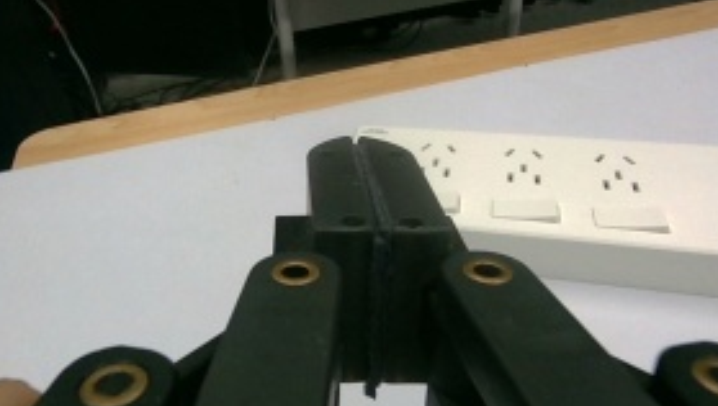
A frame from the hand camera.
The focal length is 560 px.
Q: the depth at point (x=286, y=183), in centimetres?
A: Around 33.3 centimetres.
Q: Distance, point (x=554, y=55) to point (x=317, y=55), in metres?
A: Just about 1.611 metres.
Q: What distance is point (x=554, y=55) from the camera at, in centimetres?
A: Approximately 49.1 centimetres.
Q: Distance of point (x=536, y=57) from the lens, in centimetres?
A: It's about 49.1 centimetres away.
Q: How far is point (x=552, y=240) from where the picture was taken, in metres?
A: Depth: 0.252 metres.
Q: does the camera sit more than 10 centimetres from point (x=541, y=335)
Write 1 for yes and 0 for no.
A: 0
